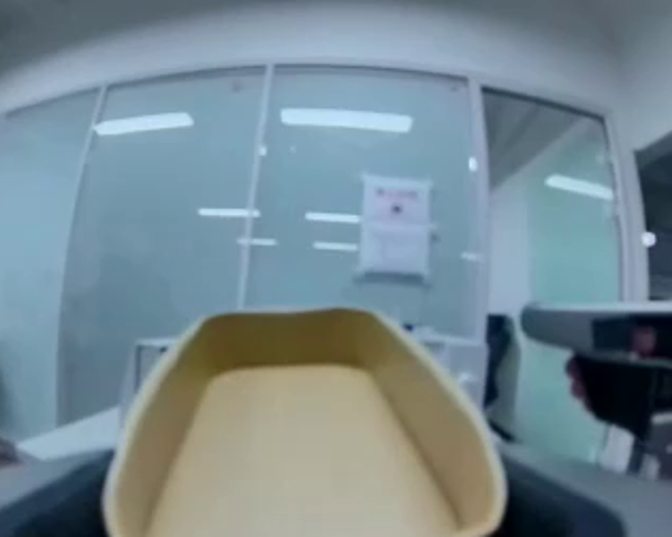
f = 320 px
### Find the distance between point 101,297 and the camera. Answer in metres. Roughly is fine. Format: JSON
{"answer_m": 1.38}

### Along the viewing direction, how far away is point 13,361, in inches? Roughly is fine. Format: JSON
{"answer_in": 52}

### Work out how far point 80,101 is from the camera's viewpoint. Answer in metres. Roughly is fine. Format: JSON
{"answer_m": 1.56}

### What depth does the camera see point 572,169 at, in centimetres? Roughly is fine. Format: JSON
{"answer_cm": 178}

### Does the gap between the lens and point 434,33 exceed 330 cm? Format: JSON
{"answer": false}

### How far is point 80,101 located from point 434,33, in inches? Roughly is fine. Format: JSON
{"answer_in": 86}

